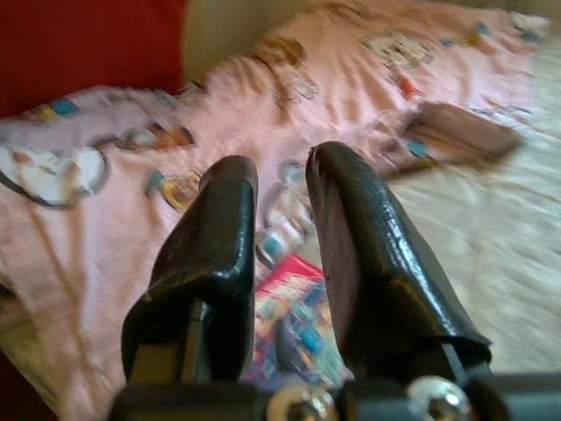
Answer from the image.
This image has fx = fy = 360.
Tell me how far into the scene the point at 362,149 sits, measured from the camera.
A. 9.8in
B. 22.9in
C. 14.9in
B
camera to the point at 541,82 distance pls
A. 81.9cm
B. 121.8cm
A
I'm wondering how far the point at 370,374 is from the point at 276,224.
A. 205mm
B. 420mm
B
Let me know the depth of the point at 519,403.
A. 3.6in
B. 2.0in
B
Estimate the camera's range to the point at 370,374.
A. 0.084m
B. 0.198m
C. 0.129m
A
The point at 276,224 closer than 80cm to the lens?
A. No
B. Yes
B
